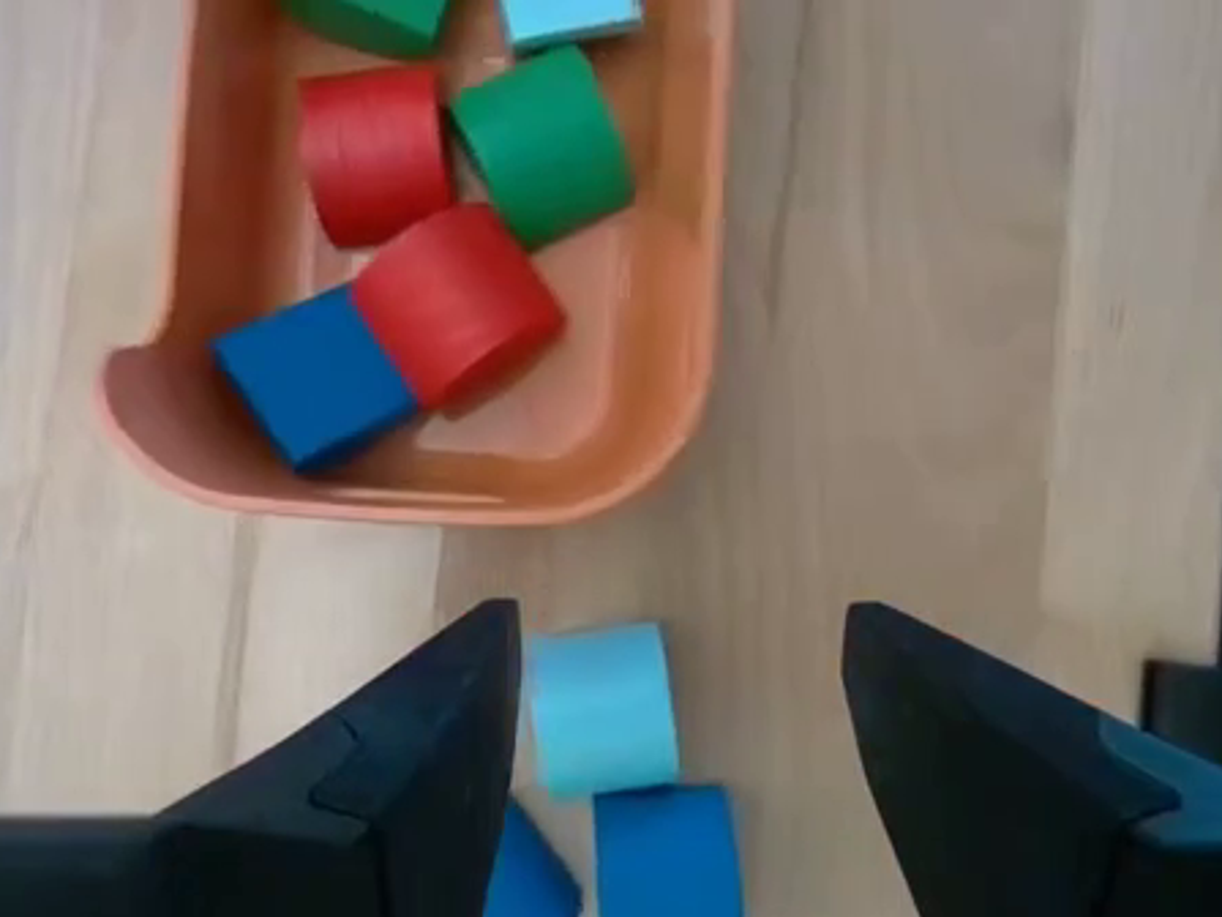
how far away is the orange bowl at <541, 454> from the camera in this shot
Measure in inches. 7.9 in, roughly.
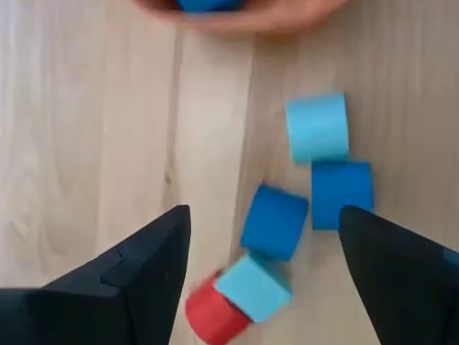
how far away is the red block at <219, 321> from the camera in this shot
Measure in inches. 7.6 in, roughly.
